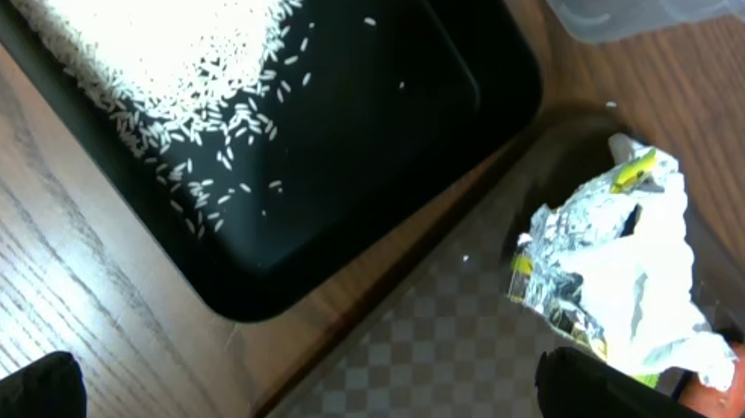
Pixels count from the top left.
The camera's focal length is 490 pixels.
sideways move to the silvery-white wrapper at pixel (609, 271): Right 6.1 in.
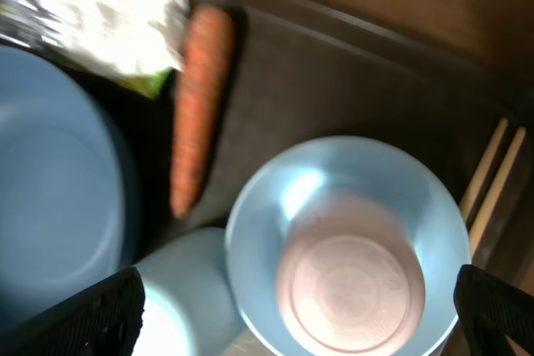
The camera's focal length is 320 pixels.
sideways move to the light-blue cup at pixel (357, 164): Right 1.3 in.
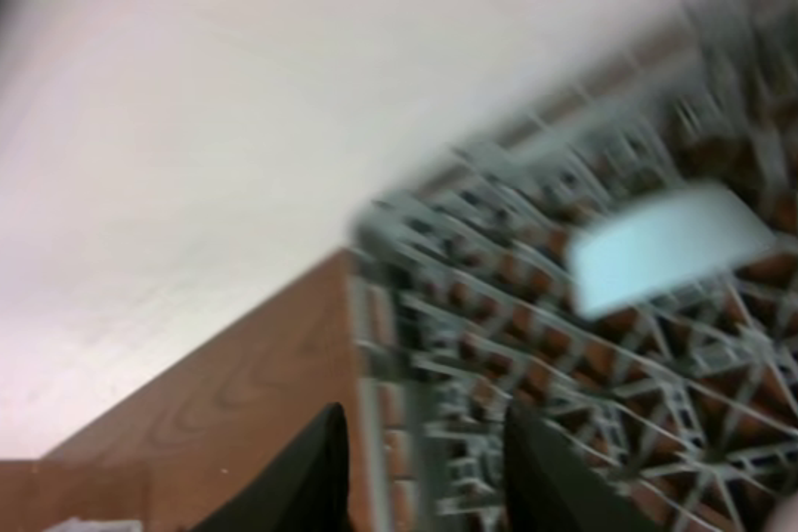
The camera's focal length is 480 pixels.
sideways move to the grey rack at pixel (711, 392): Right 7.7 in.
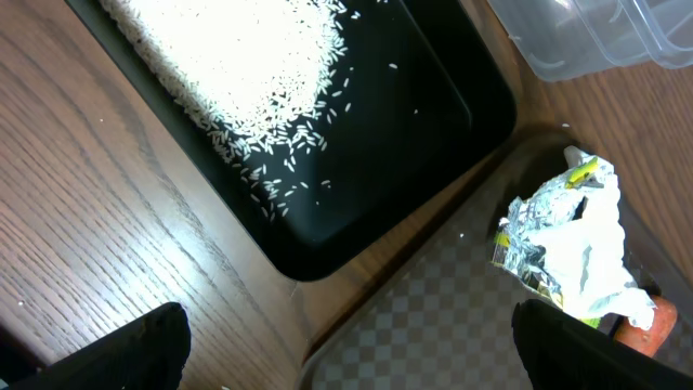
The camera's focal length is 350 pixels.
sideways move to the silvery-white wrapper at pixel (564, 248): Right 6.1 in.
